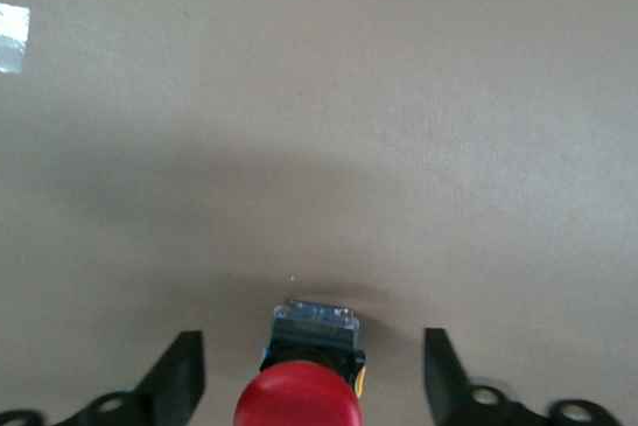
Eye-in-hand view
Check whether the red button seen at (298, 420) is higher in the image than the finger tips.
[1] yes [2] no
2
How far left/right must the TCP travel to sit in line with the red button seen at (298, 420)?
Left 0.3 centimeters
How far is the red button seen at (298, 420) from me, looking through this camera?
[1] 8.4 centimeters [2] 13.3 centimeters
2
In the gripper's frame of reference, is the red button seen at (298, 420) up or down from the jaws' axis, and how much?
Down 0.8 centimeters
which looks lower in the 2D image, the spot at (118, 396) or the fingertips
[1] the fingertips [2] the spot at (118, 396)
2
